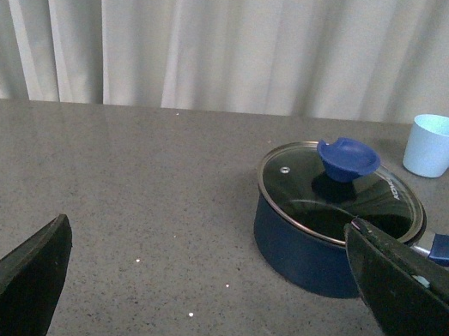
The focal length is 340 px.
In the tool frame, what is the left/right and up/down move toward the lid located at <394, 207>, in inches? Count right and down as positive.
+8.7, +6.1

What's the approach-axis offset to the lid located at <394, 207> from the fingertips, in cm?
20.2

